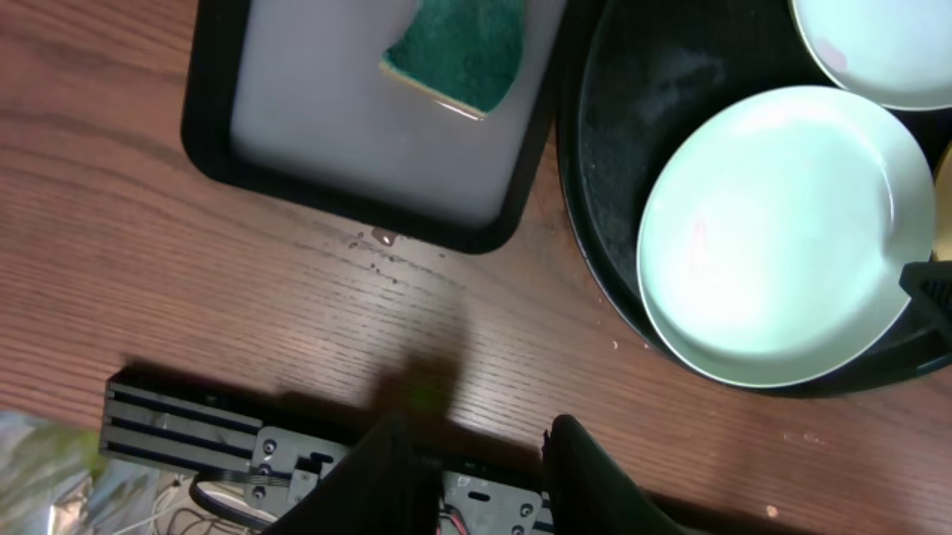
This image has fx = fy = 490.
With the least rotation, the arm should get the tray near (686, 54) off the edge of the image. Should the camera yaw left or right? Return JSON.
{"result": "left"}
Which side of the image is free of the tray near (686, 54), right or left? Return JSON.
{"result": "left"}
